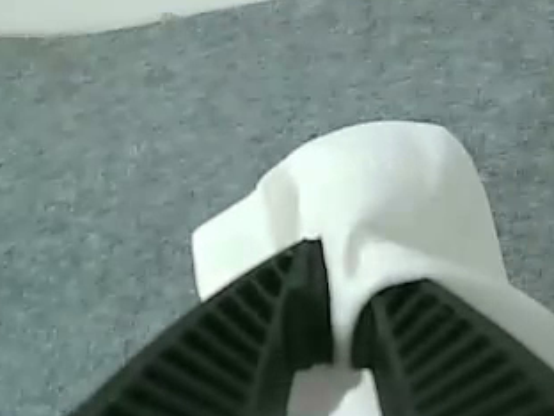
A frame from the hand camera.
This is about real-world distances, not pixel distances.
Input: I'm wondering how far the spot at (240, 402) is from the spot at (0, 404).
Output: ~15.3 inches.
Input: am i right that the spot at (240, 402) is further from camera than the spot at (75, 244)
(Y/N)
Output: N.
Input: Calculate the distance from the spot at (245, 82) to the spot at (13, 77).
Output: ~7.5 inches.
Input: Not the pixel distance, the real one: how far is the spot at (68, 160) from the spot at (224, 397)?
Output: ~18.1 inches.
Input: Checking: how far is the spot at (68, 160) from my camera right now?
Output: ~21.2 inches.
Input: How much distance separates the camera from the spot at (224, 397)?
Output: ~3.9 inches.
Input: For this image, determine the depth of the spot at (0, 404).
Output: ~17.9 inches.
